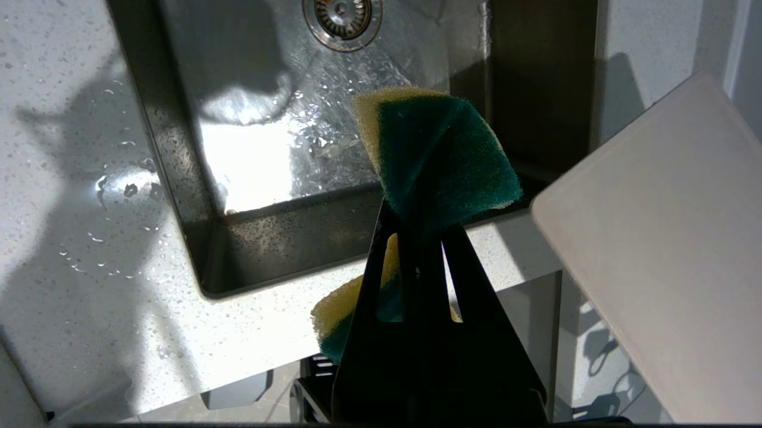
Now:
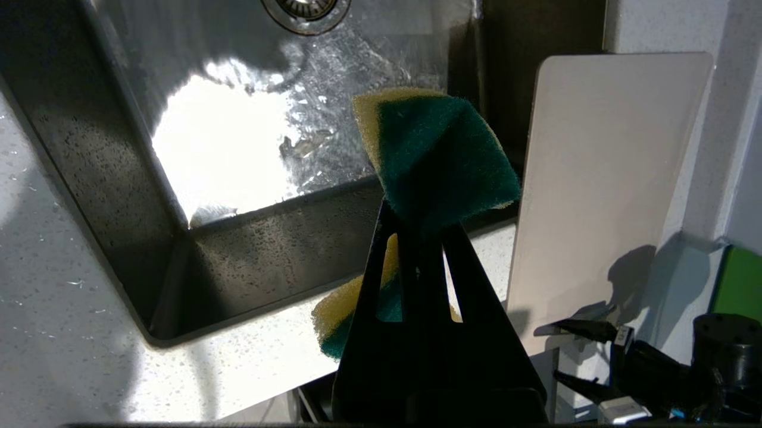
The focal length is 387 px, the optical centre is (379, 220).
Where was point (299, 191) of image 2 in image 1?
[324, 188]
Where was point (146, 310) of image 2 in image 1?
[199, 267]
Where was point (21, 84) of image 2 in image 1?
[133, 62]
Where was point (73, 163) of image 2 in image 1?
[158, 131]
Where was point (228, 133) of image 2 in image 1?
[267, 130]
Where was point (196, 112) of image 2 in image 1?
[242, 110]
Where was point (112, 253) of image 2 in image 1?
[180, 210]
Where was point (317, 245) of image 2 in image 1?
[343, 228]
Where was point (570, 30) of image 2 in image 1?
[566, 54]
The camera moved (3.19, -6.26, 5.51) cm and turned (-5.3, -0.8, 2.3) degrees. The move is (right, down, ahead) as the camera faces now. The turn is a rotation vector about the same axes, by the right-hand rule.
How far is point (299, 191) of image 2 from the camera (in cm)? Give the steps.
Match in image 1: (324, 188)
Lens distortion: small
With the camera's turn undone = (324, 188) rotated by (5.3, 0.8, -2.3) degrees = (327, 154)
Shift in y = 154 - 191 = -37 px
Pixels from centre = 154 - 220 = -66 px
Depth = (focal length × move down - pixels from centre × move ahead) / shift = (387 × (-6.26) - (-66) × 5.51) / (-37) = (-2422.62 - (-363.66)) / (-37) = -2058.96 / (-37) = 55.6 cm
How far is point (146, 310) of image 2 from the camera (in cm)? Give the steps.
Match in image 1: (199, 267)
Lens distortion: small
With the camera's turn undone = (199, 267) rotated by (5.3, 0.8, -2.3) degrees = (208, 238)
Shift in y = 238 - 310 = -72 px
Pixels from centre = 238 - 220 = 18 px
Depth = (focal length × move down - pixels from centre × move ahead) / shift = (387 × (-6.26) - 18 × 5.51) / (-72) = (-2422.62 - 99.18) / (-72) = -2521.8 / (-72) = 35.0 cm
